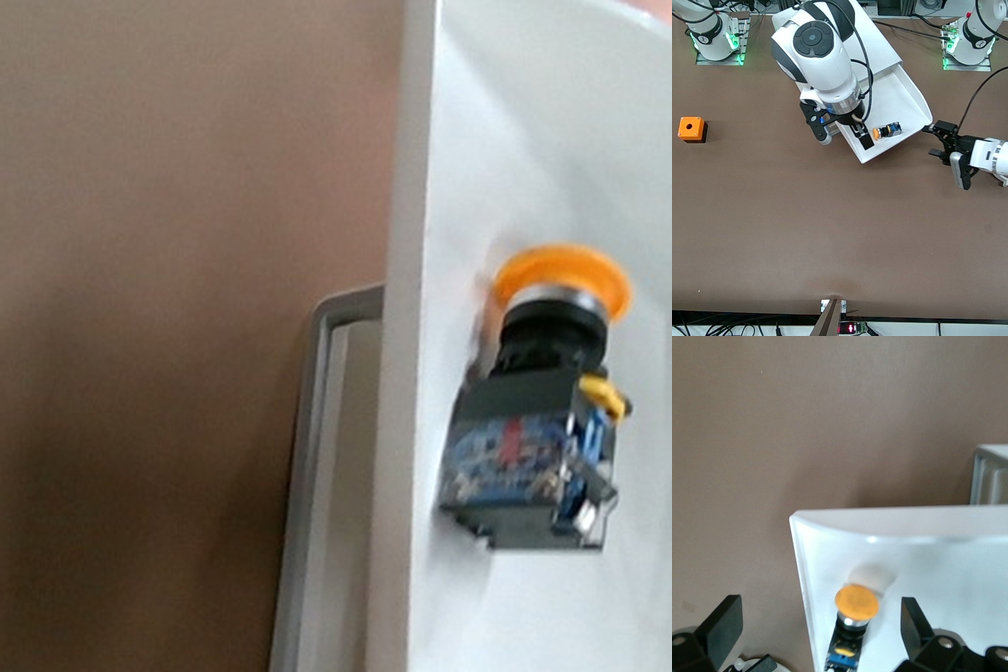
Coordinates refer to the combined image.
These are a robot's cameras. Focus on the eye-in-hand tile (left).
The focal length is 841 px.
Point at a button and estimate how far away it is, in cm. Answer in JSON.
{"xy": [537, 413], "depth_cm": 21.2}
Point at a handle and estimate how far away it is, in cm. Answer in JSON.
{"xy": [312, 545], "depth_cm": 47.2}
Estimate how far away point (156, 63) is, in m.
0.428
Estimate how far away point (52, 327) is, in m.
0.369
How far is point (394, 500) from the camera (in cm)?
19.5
